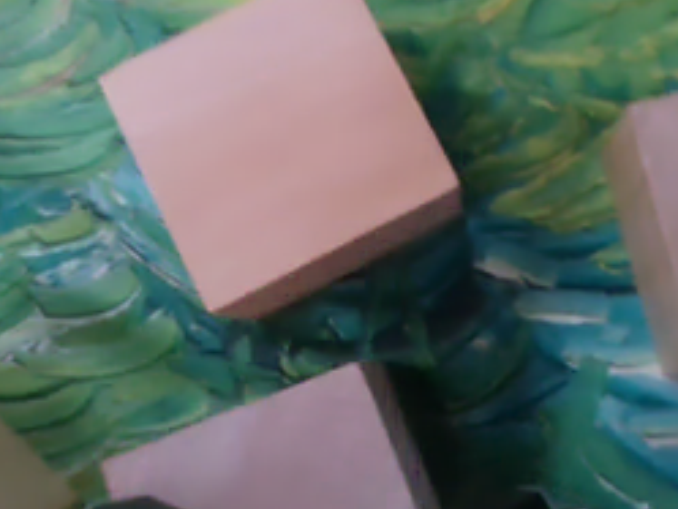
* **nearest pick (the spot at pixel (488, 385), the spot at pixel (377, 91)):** The spot at pixel (377, 91).
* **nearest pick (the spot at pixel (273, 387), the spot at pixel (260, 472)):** The spot at pixel (260, 472).
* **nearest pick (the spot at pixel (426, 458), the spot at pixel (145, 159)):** The spot at pixel (145, 159).
